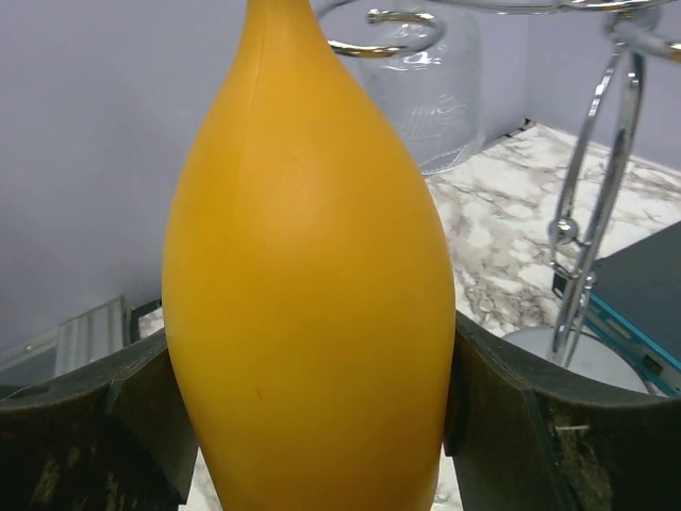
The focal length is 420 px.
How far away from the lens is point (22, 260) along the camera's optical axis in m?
0.528

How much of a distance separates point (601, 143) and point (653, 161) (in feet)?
0.258

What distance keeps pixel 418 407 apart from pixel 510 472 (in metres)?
0.021

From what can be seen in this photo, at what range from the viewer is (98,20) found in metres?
0.433

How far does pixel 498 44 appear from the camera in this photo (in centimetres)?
65.6

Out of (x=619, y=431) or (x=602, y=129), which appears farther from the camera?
(x=602, y=129)

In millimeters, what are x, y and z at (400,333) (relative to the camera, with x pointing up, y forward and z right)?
(-14, 78, 11)

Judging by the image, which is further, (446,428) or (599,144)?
(599,144)

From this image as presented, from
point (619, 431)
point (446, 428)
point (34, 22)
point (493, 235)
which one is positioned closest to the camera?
point (619, 431)

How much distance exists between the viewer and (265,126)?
6.9cm

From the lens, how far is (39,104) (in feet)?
1.473

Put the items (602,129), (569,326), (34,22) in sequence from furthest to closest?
1. (602,129)
2. (34,22)
3. (569,326)

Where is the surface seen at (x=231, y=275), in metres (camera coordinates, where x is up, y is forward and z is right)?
(-0.003, 0.071, -0.019)

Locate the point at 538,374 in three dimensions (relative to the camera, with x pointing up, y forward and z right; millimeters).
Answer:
(-23, 83, 39)

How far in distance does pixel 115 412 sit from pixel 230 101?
0.063m

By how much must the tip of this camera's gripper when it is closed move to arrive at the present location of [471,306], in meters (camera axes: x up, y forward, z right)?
(-0.033, 0.311, 0.147)

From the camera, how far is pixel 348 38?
55.0cm

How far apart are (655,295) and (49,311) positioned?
72.6cm

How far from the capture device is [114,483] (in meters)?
0.080

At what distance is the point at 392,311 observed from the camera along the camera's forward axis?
0.076 m

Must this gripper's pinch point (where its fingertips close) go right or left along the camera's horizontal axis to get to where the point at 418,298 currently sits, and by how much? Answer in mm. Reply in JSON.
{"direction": "right", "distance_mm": 20}

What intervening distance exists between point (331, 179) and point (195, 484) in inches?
16.12

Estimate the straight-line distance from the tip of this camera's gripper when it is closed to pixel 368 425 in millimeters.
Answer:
70

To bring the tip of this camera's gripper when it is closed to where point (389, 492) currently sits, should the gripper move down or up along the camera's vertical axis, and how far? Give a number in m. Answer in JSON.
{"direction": "down", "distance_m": 0.031}

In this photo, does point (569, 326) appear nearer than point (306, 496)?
No

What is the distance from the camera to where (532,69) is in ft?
2.284

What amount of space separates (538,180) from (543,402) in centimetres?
60.0
